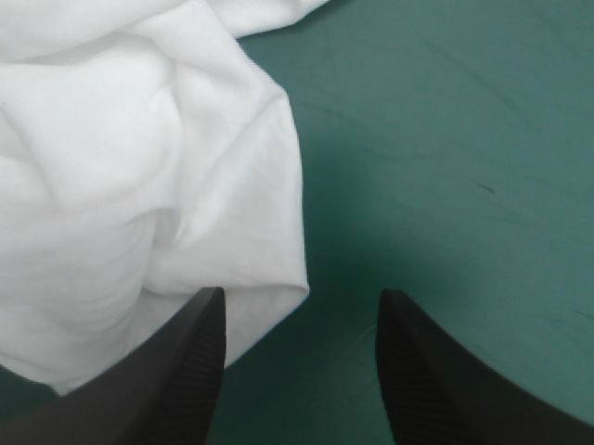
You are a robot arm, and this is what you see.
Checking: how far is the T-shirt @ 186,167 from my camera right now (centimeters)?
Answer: 14.0 centimeters
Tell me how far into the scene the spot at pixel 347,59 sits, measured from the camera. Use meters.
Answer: 0.142 meters
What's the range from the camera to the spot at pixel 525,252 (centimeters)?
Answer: 14.5 centimeters
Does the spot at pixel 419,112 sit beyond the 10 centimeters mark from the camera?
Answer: Yes
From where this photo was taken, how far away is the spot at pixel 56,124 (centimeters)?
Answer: 12.8 centimeters
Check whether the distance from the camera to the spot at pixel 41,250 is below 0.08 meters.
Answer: No
